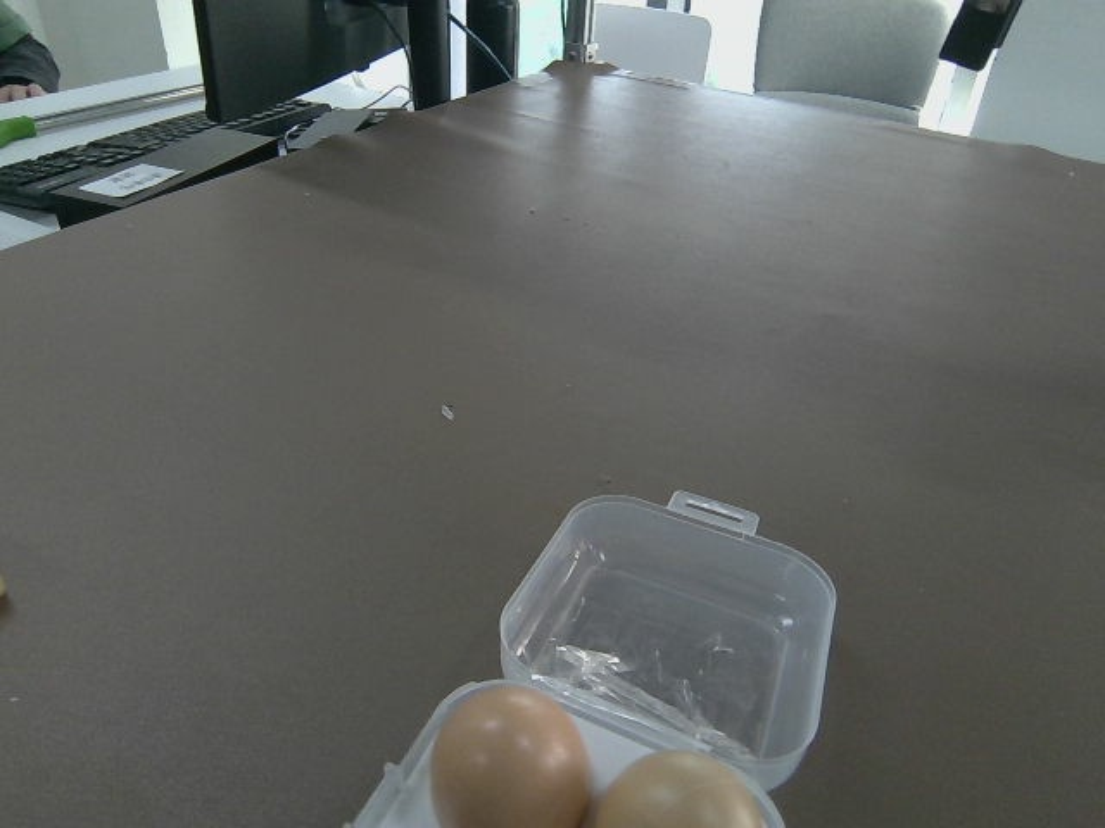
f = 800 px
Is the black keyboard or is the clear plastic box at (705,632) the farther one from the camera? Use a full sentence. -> Between the black keyboard and the clear plastic box at (705,632), the greater distance from the camera belongs to the black keyboard.
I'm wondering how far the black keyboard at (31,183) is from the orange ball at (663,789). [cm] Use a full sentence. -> distance from the orange ball at (663,789) to the black keyboard at (31,183) is roughly 89.7 centimetres
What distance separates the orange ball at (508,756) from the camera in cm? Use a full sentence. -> The picture puts the orange ball at (508,756) at a depth of 19.4 centimetres.
